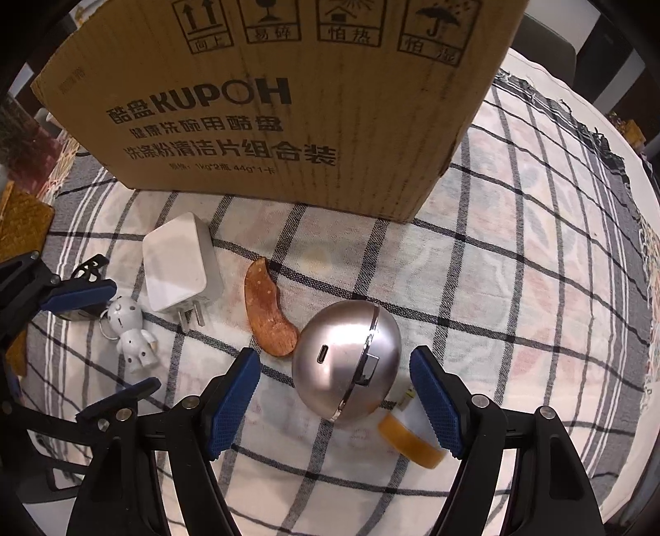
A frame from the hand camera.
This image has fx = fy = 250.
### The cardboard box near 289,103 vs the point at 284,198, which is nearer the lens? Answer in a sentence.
Of the cardboard box near 289,103 and the point at 284,198, nearest the camera position is the cardboard box near 289,103.

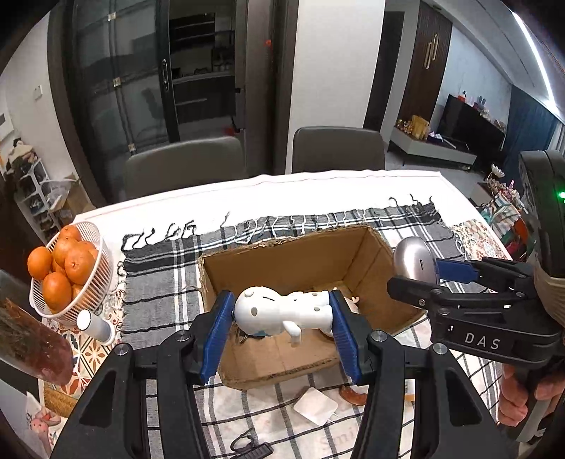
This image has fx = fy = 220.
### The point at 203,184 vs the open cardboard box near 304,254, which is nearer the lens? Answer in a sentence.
Of the point at 203,184 and the open cardboard box near 304,254, nearest the camera position is the open cardboard box near 304,254.

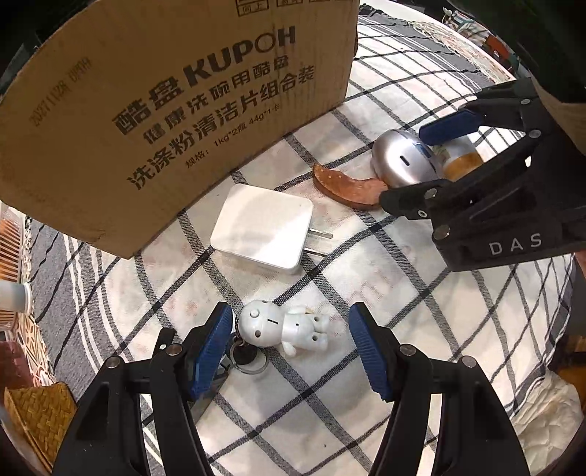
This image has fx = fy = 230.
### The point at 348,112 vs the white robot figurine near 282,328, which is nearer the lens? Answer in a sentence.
Of the point at 348,112 and the white robot figurine near 282,328, nearest the camera position is the white robot figurine near 282,328.

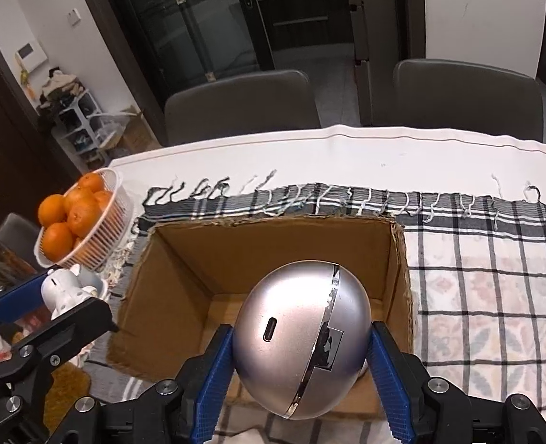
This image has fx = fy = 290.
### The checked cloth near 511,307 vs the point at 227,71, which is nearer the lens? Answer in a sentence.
Of the checked cloth near 511,307 and the point at 227,71, nearest the camera position is the checked cloth near 511,307.

